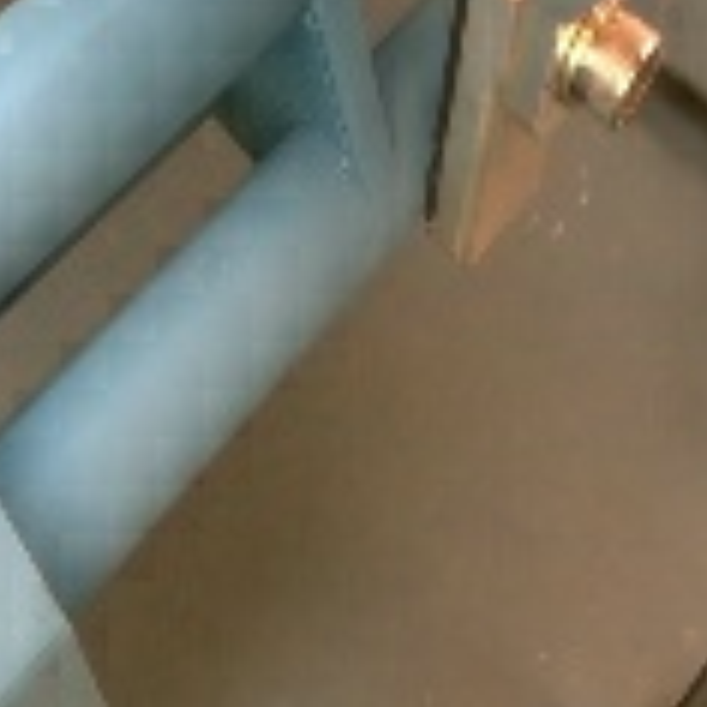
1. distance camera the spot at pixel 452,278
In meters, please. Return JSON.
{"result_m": 0.261}
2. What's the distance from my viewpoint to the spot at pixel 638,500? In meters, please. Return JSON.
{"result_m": 0.243}
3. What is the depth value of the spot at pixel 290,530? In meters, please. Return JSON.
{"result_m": 0.230}
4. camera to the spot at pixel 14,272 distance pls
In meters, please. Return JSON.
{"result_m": 0.104}
